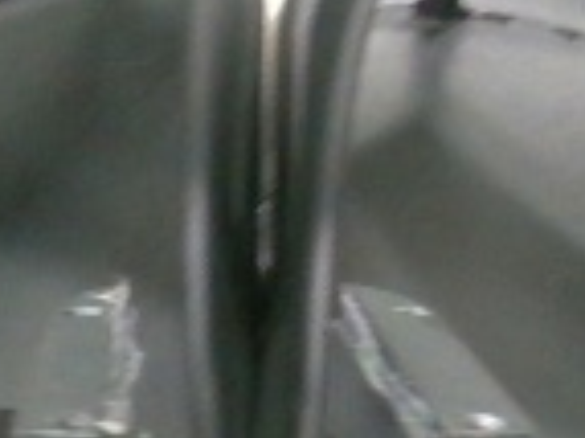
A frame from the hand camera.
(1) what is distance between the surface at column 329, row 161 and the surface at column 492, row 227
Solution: 0.064 metres
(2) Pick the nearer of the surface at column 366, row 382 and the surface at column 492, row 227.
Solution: the surface at column 366, row 382
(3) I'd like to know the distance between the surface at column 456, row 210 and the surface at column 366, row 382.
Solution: 0.137 metres
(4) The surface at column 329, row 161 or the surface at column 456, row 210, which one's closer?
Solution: the surface at column 329, row 161
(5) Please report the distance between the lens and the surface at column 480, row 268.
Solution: 0.216 metres
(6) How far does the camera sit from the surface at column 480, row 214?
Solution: 0.224 metres
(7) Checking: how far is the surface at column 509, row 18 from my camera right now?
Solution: 0.253 metres
